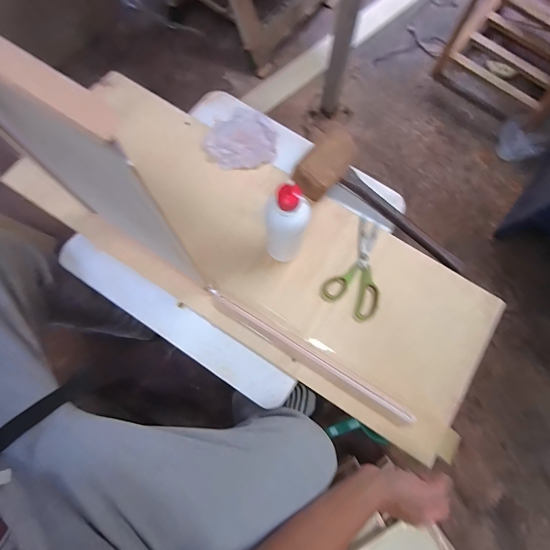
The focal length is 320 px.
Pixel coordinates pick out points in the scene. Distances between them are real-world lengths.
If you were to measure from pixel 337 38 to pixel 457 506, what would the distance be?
1428 mm

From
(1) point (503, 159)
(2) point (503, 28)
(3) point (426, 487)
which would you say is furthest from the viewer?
(2) point (503, 28)

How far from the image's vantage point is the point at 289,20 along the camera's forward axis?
1367 millimetres

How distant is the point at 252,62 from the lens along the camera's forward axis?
1326 mm

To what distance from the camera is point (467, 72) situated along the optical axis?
1362 millimetres

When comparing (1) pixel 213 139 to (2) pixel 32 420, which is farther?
(1) pixel 213 139

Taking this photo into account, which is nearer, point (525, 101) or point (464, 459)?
point (464, 459)

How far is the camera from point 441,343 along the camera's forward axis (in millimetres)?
569

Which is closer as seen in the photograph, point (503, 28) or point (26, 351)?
point (26, 351)

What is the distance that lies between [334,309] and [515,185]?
45.63 inches

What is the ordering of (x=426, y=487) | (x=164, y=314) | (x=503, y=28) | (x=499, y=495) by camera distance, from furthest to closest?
(x=503, y=28) → (x=499, y=495) → (x=164, y=314) → (x=426, y=487)

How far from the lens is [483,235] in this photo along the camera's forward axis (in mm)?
1081

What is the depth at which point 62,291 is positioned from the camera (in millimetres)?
638

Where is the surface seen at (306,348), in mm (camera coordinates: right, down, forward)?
(58, 133, 569)

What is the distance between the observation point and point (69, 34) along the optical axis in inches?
56.21

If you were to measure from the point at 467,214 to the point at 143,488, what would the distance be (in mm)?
1225

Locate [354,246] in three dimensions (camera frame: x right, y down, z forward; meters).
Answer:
(0.155, -0.055, 0.622)

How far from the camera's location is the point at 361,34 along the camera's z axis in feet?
4.690

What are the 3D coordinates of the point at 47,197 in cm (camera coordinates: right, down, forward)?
(-44.3, -14.9, 64.7)

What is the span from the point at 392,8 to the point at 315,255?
1.553m

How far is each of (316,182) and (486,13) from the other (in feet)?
5.009

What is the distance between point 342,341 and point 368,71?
128.2cm

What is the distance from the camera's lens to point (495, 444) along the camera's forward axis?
89.5cm
